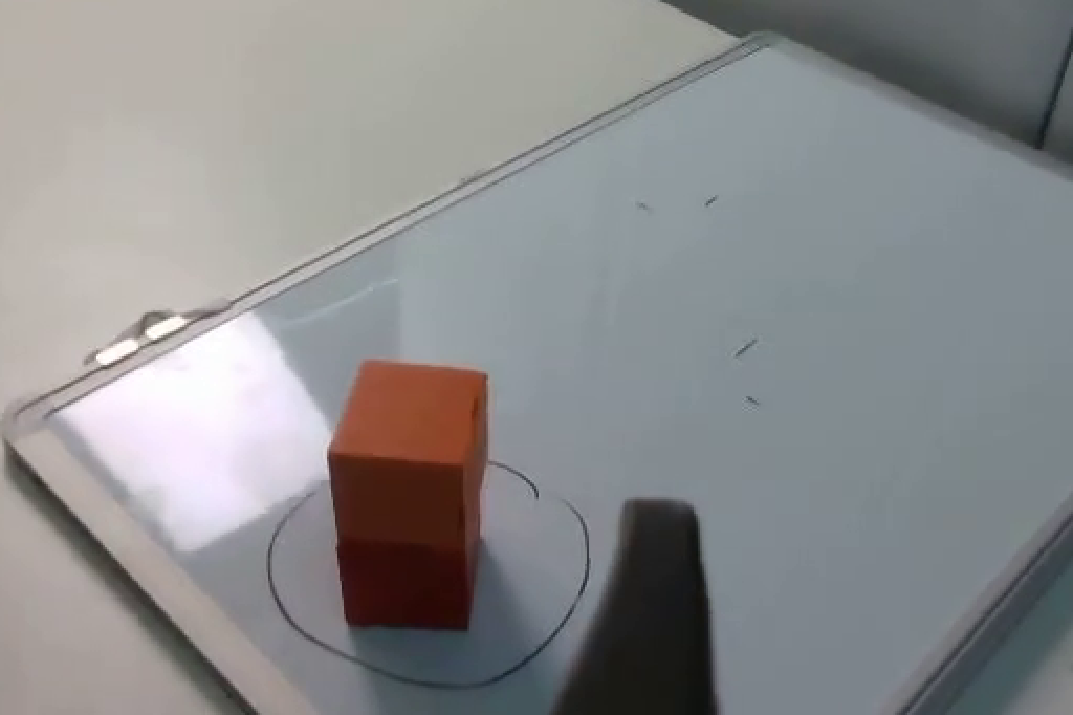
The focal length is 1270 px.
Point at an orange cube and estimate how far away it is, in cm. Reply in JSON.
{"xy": [409, 432], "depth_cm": 46.6}
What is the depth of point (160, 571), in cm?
53.7
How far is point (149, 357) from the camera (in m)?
0.641
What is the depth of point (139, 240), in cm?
72.6
